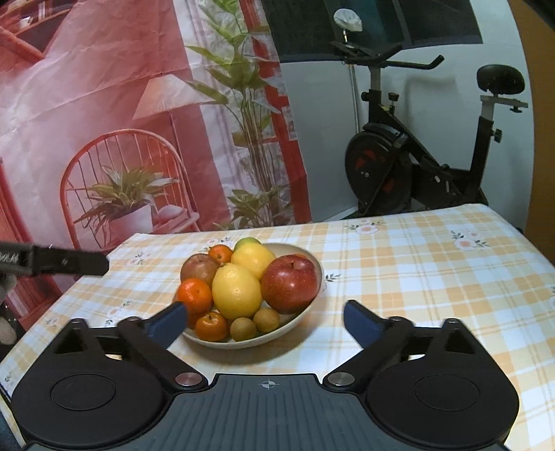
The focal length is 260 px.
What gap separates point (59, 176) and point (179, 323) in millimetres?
719

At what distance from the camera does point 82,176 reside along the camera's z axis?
58.3cm

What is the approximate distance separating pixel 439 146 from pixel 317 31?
3.649 ft

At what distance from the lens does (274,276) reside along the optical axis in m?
0.258

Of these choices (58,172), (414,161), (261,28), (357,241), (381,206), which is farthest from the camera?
(381,206)

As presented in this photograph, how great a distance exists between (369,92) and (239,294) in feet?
4.020

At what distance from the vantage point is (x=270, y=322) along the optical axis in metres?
0.253

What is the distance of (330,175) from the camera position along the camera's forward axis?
150.6 centimetres

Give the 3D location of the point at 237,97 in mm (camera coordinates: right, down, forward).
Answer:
(-97, -514, 812)

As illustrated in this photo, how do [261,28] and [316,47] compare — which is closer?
[261,28]

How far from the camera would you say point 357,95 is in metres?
1.384

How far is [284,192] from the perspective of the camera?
3.395 ft

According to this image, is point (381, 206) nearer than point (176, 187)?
No

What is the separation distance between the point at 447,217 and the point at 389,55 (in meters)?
0.713

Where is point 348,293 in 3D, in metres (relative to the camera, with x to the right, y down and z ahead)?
(0.099, 0.060, 0.291)

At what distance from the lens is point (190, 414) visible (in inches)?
1.77

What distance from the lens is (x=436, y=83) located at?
2.942 feet
